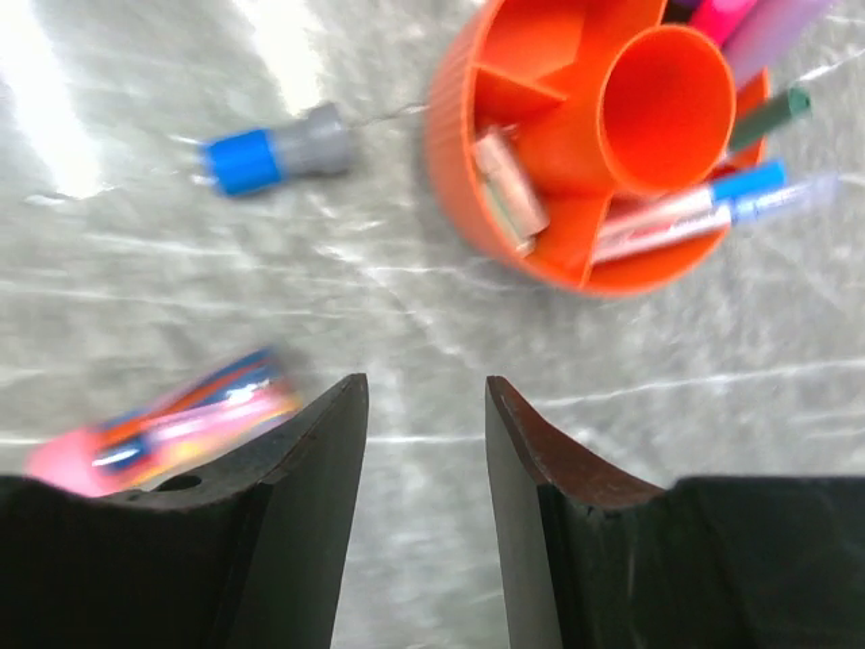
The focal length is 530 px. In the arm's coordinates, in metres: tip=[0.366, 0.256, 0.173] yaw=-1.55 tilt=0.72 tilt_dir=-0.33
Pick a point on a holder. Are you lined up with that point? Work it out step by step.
Holder: at (562, 70)
Spot straight below the gripper: (352, 297)
Gap right in the image ≈ 0.082 m
Gap up in the image ≈ 0.107 m
Image right, in the arm's axes = (cos(yaw), sin(yaw)) = (cos(-1.55), sin(-1.55)) = (0.021, -1.000)
Image up, in the arm's axes = (-sin(yaw), cos(yaw)) = (1.000, 0.021)
Move = gap right × image right + gap up × image up = 0.082 × (0.021, -1.000) + 0.107 × (1.000, 0.021) = (0.109, -0.080) m
New position = tip + move = (0.366, 0.256) + (0.109, -0.080) = (0.475, 0.176) m
Distance to move = √(0.109² + (-0.080)²) = 0.135 m
Lined up (within 0.02 m)? 0.135 ≥ 0.02, so no
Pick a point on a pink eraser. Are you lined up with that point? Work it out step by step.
Pink eraser: at (61, 463)
Spot straight below the gripper: (352, 297)
Gap right in the image ≈ -0.140 m
Gap up in the image ≈ -0.065 m
Image right, in the arm's axes = (cos(yaw), sin(yaw)) = (cos(-1.55), sin(-1.55)) = (0.021, -1.000)
Image up, in the arm's axes = (-sin(yaw), cos(yaw)) = (1.000, 0.021)
Move = gap right × image right + gap up × image up = -0.140 × (0.021, -1.000) + (-0.065) × (1.000, 0.021) = (-0.068, 0.139) m
New position = tip + move = (0.366, 0.256) + (-0.068, 0.139) = (0.298, 0.395) m
Distance to move = √((-0.068)² + 0.139²) = 0.155 m
Lined up (within 0.02 m)? 0.155 ≥ 0.02, so no
